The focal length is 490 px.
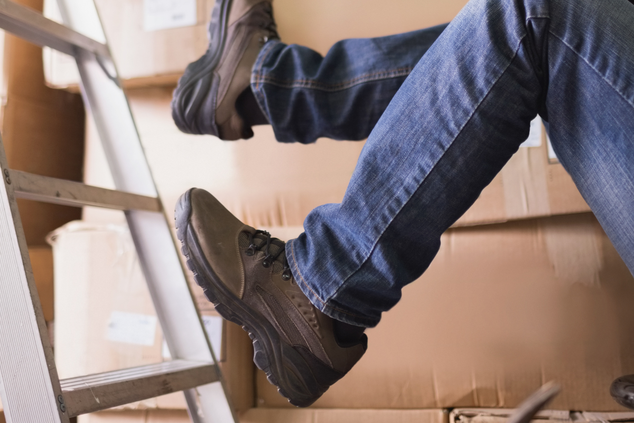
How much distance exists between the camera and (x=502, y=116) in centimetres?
46

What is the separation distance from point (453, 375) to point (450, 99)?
618 mm

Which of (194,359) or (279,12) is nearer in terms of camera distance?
(194,359)

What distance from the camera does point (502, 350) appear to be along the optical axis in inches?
35.1

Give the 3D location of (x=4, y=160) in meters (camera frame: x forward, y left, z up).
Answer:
(0.54, 0.35, 0.06)

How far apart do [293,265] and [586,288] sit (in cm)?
60

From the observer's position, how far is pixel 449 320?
930 millimetres

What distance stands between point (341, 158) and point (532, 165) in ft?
1.21

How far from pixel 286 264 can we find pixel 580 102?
353 millimetres

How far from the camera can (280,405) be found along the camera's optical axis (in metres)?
1.04

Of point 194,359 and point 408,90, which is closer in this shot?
point 408,90

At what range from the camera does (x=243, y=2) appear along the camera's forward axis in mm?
780

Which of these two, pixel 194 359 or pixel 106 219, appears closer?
pixel 194 359

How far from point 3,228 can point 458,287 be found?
74cm

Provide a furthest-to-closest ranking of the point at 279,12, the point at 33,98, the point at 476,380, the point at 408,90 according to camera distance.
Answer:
the point at 33,98 > the point at 279,12 > the point at 476,380 > the point at 408,90

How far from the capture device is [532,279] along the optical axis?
0.89 metres

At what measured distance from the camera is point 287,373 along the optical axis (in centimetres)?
59

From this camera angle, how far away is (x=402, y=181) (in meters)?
0.48

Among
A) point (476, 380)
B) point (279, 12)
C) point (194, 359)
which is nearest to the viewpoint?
point (194, 359)

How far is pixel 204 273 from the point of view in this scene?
56 centimetres

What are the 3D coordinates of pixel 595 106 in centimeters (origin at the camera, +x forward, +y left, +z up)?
(45, -26, 10)

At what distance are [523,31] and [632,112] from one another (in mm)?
118

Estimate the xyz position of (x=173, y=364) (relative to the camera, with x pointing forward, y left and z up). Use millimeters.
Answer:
(706, 207, -220)
